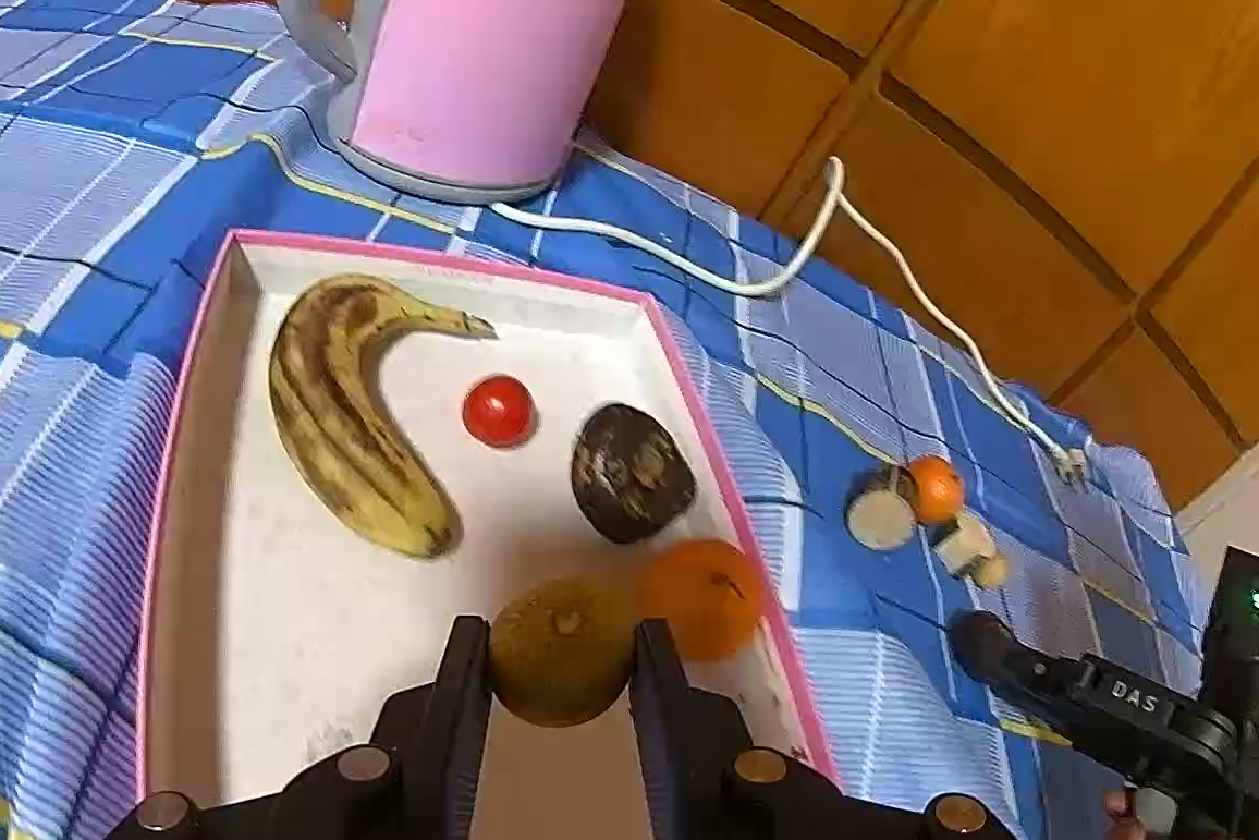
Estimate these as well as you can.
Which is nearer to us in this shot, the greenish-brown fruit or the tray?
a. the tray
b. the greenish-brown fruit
b.
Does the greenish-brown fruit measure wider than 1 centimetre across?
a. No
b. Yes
b.
